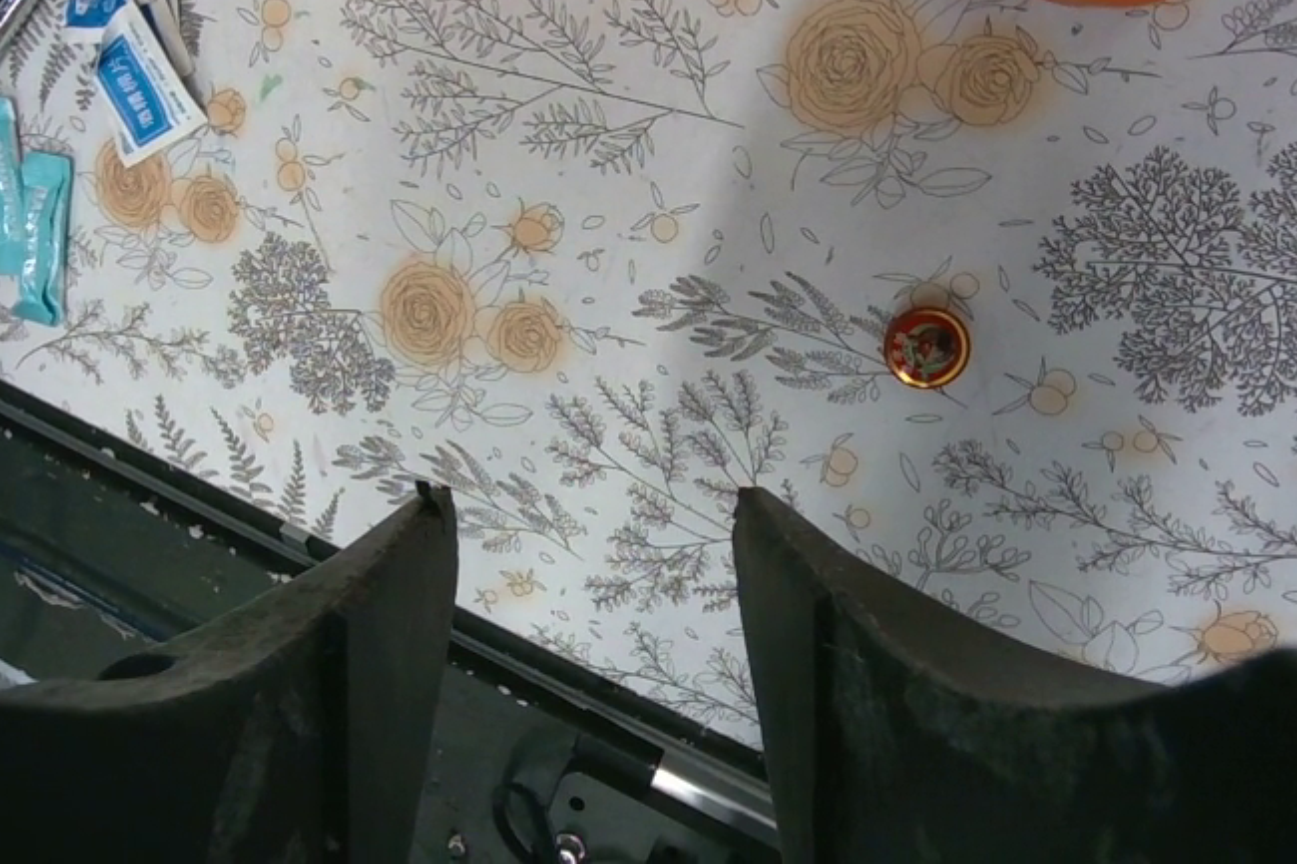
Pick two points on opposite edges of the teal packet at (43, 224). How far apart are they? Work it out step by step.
Actual span ≈ 7.3 cm
Opposite edges: (39, 322), (47, 154)
Span in the image = √((47 − 39)² + (322 − 154)²) = 168 px
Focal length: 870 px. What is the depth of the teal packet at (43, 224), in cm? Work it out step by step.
Distance = focal length × actual span / span in the image = 870 × 7.3 / 168 = 37.8 cm
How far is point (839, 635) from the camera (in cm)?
8.4
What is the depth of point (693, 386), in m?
0.30
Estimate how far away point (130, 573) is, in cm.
40.0
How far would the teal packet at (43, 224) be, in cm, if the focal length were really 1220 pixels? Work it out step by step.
Distance = focal length × actual span / span in the image = 1220 × 7.3 / 168 = 53.0 cm
